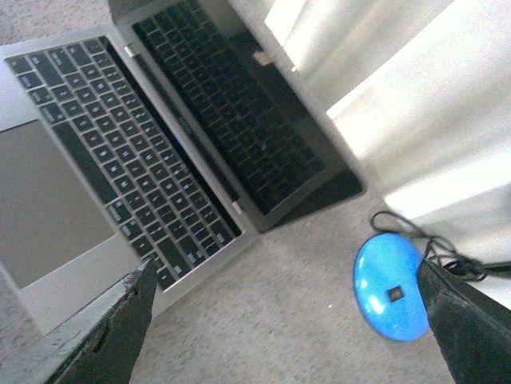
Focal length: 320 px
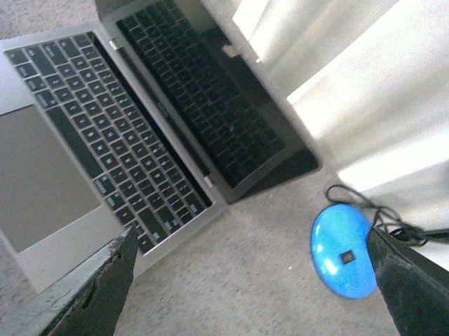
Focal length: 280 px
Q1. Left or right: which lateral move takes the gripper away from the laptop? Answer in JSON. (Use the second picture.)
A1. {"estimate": "right"}

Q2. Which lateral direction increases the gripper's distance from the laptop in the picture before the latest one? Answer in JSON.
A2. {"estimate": "right"}

